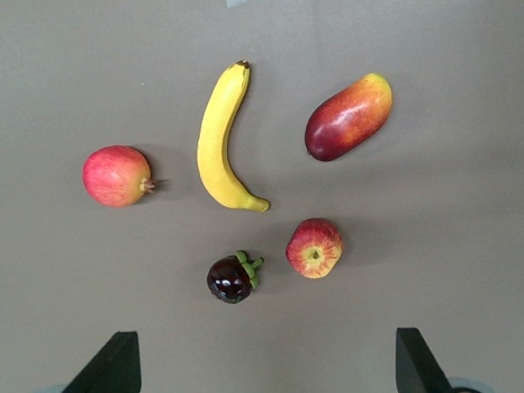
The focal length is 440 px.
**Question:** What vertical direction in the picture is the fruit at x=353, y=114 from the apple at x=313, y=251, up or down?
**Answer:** Up.

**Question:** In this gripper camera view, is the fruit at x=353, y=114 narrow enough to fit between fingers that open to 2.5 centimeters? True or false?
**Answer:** False.

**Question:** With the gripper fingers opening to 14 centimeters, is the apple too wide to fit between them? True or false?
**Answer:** False.

